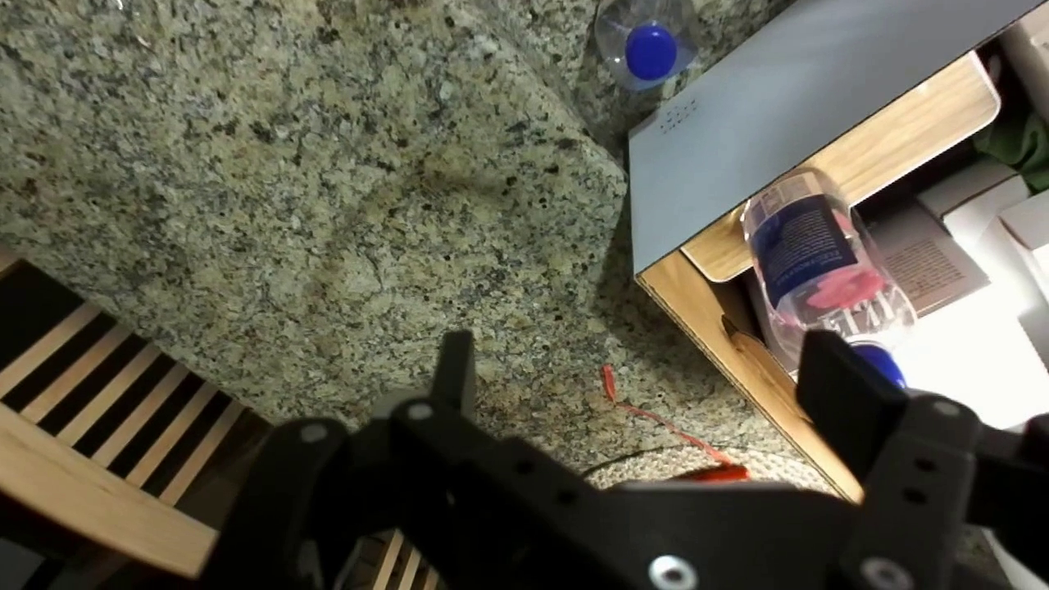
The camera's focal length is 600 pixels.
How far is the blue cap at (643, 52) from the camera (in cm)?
35.3
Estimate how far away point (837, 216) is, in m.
0.339
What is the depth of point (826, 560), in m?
0.082
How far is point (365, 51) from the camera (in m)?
0.438
